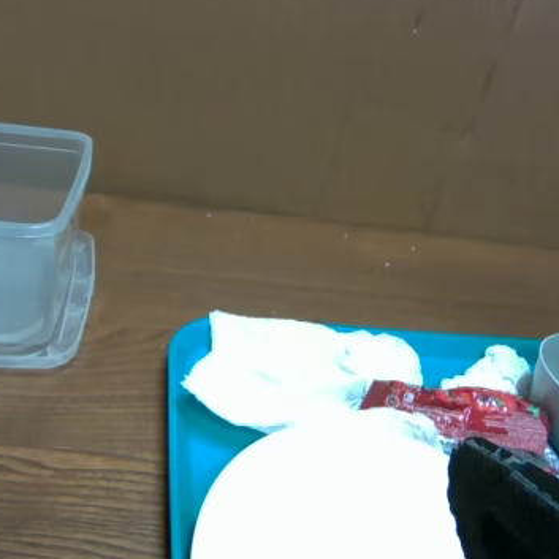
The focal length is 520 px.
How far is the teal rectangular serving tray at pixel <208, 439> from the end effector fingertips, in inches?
9 in.

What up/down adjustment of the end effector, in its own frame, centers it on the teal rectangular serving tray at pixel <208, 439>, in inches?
6 in down.

